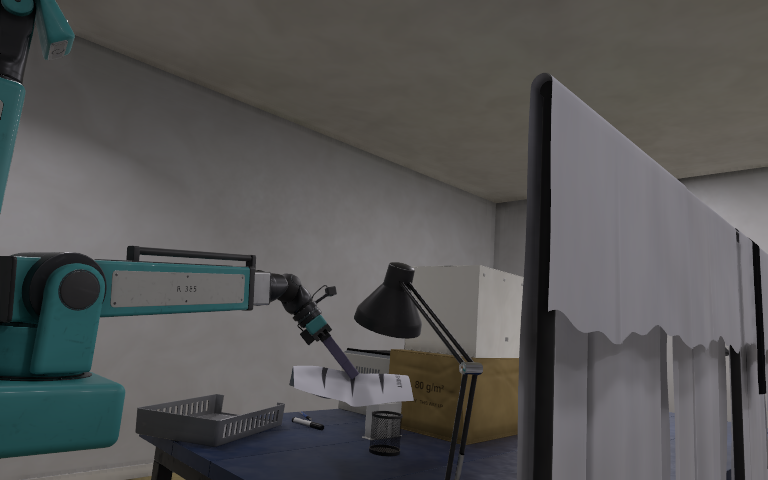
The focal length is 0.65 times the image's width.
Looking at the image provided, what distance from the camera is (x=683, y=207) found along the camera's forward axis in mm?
959

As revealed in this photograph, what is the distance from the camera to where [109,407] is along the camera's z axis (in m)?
0.716

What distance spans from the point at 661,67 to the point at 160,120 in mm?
3219

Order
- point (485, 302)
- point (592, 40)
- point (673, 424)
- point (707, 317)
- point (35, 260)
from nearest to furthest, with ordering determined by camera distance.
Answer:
point (35, 260)
point (707, 317)
point (485, 302)
point (673, 424)
point (592, 40)

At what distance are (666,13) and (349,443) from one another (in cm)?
250.3

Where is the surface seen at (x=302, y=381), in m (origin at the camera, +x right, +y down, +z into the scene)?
(-0.191, 0.332, 1.181)

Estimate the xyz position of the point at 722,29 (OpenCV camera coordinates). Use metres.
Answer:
(1.734, -1.078, 2.576)

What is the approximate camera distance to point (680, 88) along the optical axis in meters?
3.194

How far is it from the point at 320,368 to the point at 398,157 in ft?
12.645

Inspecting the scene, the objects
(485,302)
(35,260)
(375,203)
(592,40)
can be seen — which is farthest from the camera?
(375,203)

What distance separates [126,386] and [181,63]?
2.143 meters

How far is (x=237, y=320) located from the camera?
3.766 meters

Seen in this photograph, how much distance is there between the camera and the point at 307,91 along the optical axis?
143.60 inches

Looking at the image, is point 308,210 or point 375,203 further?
point 375,203

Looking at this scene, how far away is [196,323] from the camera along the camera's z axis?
3544 millimetres

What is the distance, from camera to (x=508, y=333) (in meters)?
1.746

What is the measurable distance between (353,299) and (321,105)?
5.719 ft

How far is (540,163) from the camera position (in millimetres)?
637

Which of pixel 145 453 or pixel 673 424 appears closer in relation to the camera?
pixel 673 424

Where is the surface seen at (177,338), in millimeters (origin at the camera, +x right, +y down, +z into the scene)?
(-1414, 674, 3444)

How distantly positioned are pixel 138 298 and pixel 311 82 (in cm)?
290.0

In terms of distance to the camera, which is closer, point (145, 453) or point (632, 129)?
point (145, 453)

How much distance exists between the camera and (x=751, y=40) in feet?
8.688
